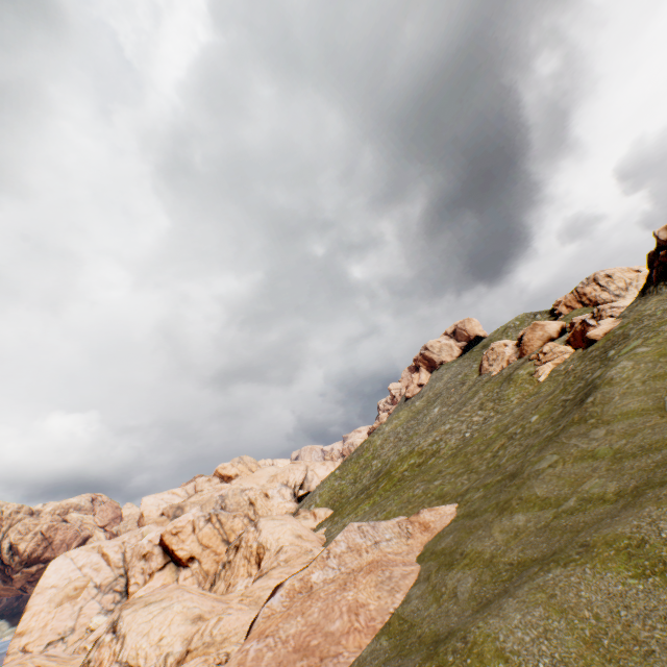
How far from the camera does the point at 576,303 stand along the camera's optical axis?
254 ft

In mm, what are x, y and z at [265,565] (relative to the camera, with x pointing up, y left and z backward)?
(-16372, 4820, -23547)

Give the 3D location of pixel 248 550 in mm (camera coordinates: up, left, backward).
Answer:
(-21583, 8437, -33125)

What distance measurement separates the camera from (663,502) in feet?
20.9

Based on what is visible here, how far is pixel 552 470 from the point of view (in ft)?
43.6

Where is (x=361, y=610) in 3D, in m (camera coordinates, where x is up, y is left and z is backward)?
(-9.15, -0.91, -11.03)

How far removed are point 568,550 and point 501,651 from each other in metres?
2.83

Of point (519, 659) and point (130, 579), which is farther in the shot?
point (130, 579)

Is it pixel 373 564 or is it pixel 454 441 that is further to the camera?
pixel 454 441

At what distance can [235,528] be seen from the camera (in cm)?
6938

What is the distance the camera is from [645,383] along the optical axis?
50.6 ft

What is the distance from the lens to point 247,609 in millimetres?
17156

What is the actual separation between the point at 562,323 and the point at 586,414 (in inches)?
2260

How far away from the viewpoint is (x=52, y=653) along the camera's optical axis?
1539 inches

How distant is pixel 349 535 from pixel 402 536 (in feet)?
9.89

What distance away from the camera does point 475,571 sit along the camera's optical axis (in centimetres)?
982

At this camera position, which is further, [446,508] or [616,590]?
[446,508]

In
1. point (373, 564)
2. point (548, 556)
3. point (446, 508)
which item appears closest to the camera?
point (548, 556)

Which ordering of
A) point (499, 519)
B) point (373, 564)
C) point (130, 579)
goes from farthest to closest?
point (130, 579) > point (373, 564) > point (499, 519)

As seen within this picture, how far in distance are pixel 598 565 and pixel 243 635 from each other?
1648 cm

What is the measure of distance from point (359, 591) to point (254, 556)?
83.5 ft

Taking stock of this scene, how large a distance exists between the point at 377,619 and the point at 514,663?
7.29 meters

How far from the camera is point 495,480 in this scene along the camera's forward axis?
62.1 ft
